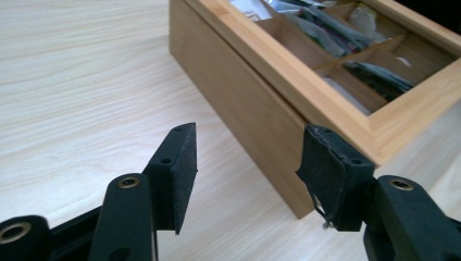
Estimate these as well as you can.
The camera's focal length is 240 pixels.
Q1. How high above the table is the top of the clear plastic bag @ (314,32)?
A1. 8.1 cm

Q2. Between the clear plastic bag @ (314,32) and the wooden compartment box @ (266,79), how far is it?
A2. 9.0 cm

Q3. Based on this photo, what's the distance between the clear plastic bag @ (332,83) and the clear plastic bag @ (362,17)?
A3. 13.2 cm

